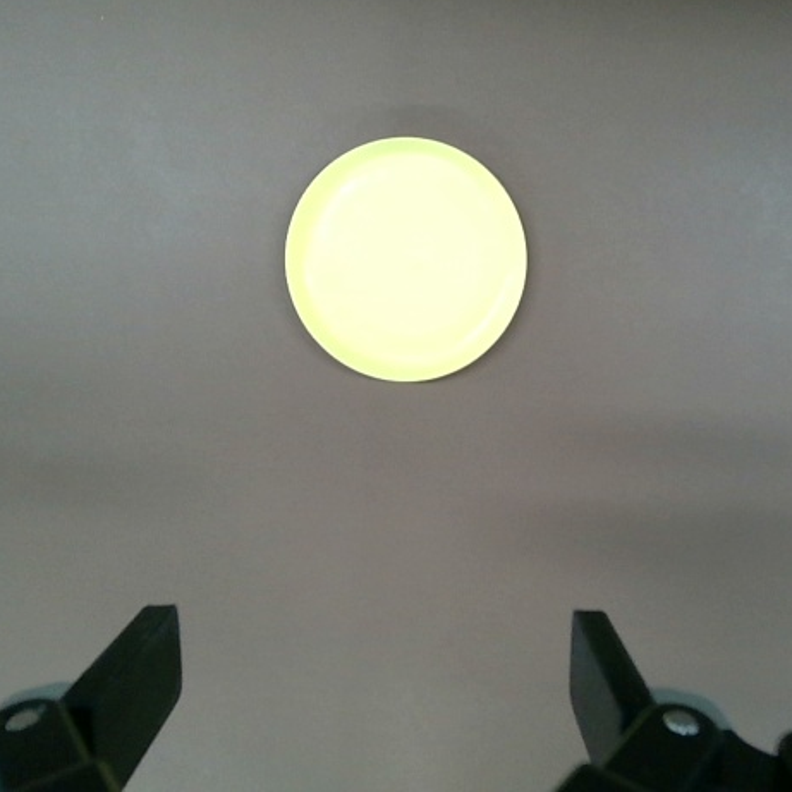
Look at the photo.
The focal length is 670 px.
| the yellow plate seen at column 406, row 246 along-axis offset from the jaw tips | 0.38 metres |
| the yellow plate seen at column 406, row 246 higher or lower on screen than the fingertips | higher |
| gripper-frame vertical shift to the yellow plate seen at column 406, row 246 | 0.12 metres up |
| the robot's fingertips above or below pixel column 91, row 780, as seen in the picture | above |
